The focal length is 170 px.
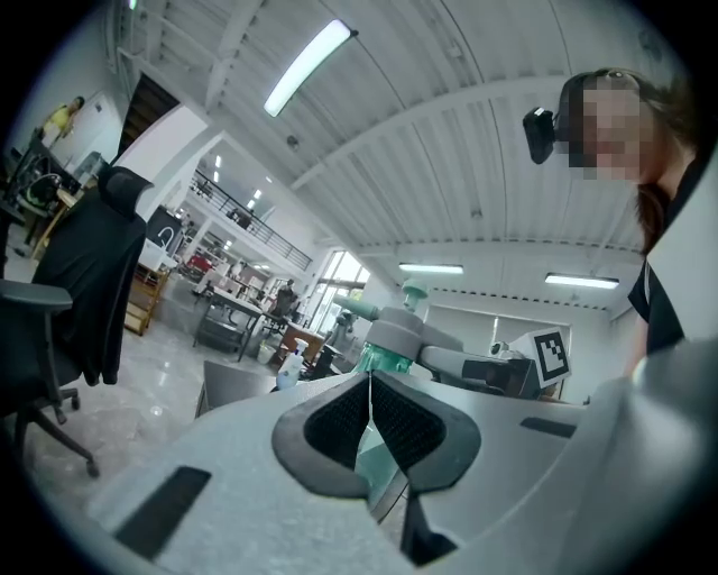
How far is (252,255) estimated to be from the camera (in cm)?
456.6

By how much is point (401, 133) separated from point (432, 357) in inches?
80.78

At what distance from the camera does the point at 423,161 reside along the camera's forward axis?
1.552m

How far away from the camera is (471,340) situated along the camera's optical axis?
3.450 meters

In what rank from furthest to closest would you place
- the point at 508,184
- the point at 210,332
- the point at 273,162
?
the point at 273,162 > the point at 210,332 > the point at 508,184

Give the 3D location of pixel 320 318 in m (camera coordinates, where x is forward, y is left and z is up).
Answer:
(4.545, 1.195, -0.837)

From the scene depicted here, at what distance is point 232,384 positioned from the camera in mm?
360

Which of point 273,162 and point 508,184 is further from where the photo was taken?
point 273,162

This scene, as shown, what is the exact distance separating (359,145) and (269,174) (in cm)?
165.3

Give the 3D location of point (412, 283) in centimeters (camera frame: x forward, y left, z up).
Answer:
(23.7, -6.9, 0.6)

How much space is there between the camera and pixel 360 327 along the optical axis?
4.681 meters

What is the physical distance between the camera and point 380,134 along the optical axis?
1.318 metres

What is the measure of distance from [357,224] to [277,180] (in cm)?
160.2

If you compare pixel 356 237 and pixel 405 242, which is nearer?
pixel 405 242

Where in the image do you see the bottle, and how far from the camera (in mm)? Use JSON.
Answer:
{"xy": [386, 357], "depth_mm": 196}

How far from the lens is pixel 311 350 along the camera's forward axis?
2746 mm

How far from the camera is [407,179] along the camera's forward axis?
6.103ft

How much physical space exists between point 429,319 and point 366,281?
210.2 centimetres
